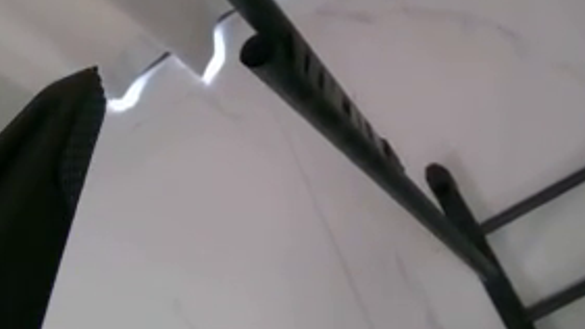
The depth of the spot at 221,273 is 124.8 cm.
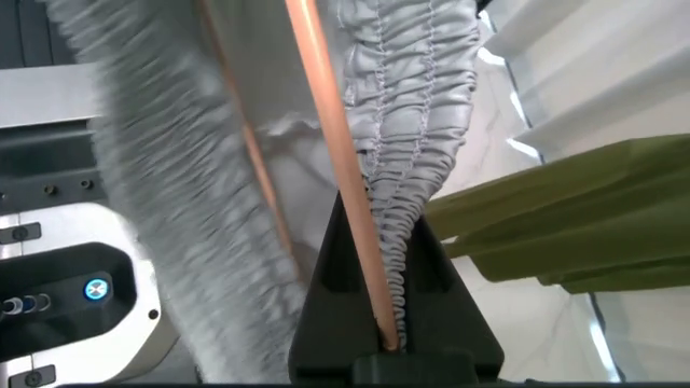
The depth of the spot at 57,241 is 26.3 cm.
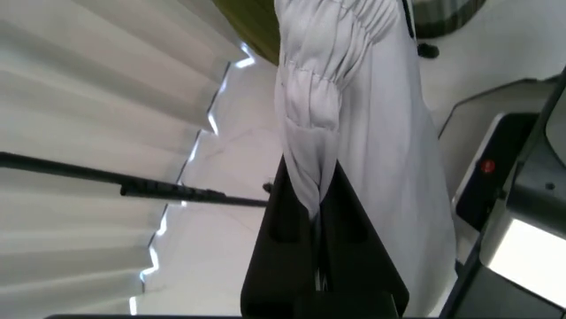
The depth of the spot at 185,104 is 143.9 cm.
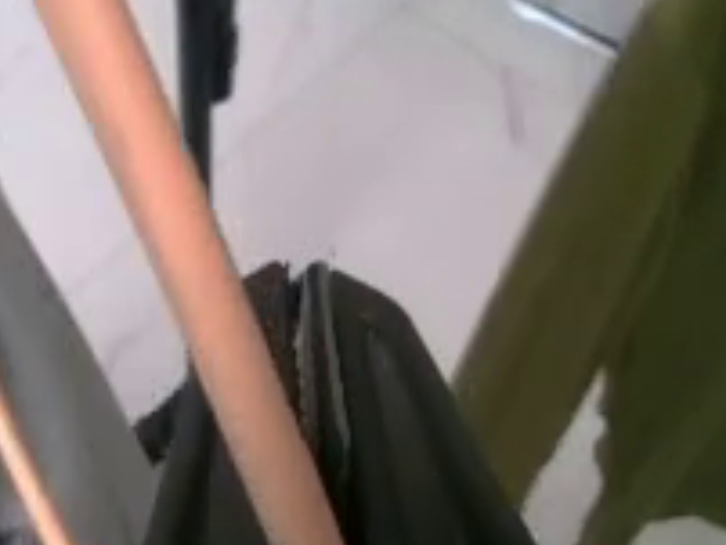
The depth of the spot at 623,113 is 39.9 cm.
